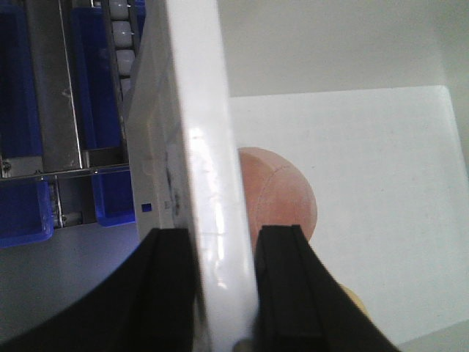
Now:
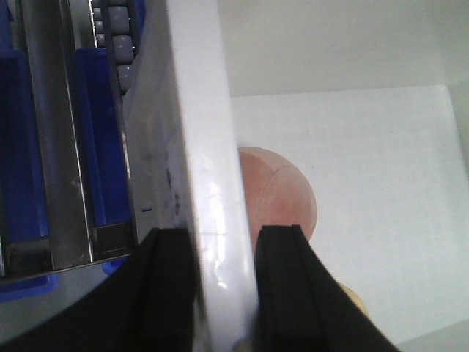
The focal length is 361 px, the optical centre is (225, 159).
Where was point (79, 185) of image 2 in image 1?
[69, 96]
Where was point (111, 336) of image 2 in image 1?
on the gripper
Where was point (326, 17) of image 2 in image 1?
out of view
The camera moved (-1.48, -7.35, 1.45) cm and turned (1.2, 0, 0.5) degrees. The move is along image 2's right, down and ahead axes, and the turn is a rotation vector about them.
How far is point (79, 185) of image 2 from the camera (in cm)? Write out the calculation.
Match in image 1: (69, 96)
Lens distortion: small
Without the rotation = (69, 96) rotated by (-1.2, 0, -0.5) degrees = (69, 105)
Disparity in y = 105 - 185 = -80 px
Pixels from centre = 105 - 159 = -54 px
Depth = (focal length * move down - pixels from centre * move ahead) / disparity = (361 * (-7.35) - (-54) * 1.45) / (-80) = (-2653.35 - (-78.3)) / (-80) = -2575.05 / (-80) = 32.2 cm
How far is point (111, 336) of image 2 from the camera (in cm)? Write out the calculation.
Match in image 1: it moves with the camera, so can't triangulate
Depth by eye ~ 6.5 cm
